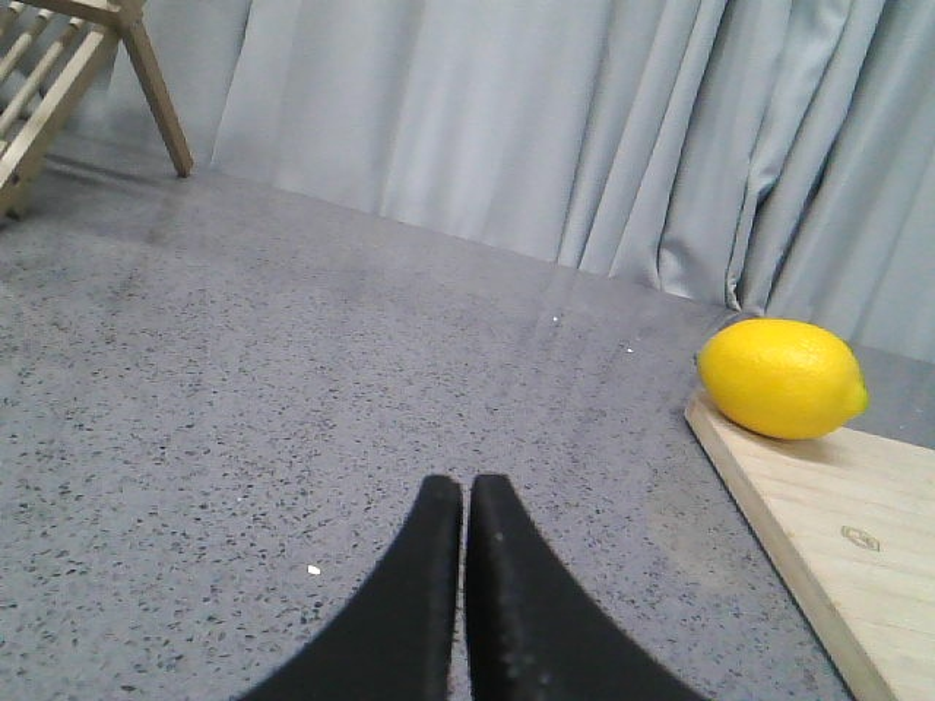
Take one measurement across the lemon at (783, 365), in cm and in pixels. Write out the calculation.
True size: about 6.6 cm
Edges: (778, 438), (787, 320)
Size in pixels = sqrt((787 - 778)^2 + (438 - 320)^2) = 118 px
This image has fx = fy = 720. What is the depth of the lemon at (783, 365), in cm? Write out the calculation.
Distance from the camera = focal length * true size / size in pixels = 720 * 6.6 / 118 = 40.3 cm
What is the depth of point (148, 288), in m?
0.435
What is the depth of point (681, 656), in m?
0.255
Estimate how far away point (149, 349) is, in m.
0.364
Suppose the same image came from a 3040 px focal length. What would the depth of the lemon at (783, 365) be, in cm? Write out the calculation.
Distance from the camera = focal length * true size / size in pixels = 3040 * 6.6 / 118 = 170.0 cm
